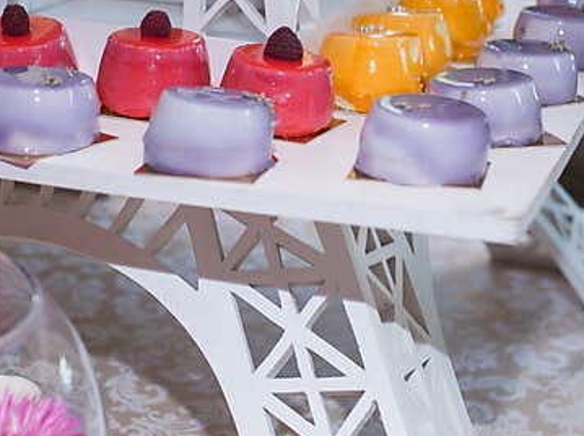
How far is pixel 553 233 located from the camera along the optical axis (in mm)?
1180

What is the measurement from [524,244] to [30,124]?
617 millimetres

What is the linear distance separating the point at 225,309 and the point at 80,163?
124 mm

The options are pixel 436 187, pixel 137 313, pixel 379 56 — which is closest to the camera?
pixel 436 187

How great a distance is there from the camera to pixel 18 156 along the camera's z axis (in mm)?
771

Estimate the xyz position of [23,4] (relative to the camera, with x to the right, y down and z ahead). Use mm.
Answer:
(-191, -152, 1051)

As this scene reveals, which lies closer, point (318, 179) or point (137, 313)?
point (318, 179)

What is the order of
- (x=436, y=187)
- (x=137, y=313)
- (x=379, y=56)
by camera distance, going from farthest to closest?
(x=137, y=313) → (x=379, y=56) → (x=436, y=187)

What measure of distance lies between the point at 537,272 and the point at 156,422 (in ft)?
1.40

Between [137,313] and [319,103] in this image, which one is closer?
[319,103]

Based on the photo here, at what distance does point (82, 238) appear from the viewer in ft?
2.89

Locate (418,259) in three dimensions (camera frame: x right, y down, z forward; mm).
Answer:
(83, 27, 979)

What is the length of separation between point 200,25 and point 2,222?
0.58 feet

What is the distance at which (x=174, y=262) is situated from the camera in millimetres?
1318

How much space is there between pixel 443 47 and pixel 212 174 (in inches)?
10.4

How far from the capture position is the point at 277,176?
2.48 feet

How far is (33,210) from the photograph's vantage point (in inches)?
35.6

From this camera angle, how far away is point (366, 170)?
758 millimetres

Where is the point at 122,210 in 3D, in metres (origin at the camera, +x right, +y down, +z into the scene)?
(-0.12, -0.01, 1.03)

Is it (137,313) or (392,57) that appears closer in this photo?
(392,57)

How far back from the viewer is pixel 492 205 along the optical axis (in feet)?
2.35

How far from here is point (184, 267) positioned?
50.7 inches

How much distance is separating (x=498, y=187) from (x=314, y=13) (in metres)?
0.24
